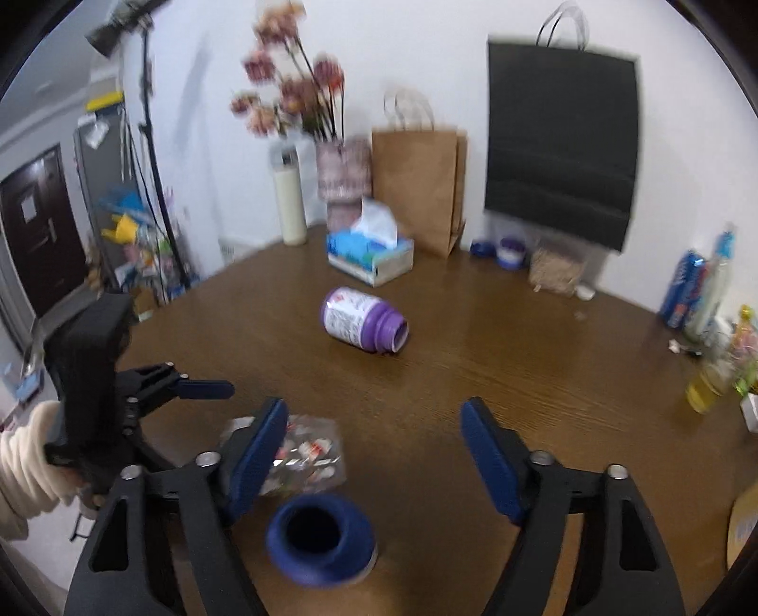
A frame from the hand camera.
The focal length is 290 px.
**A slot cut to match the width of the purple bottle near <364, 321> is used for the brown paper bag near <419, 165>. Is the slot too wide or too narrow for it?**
Too narrow

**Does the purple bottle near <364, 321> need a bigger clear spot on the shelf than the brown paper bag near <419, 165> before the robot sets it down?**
No

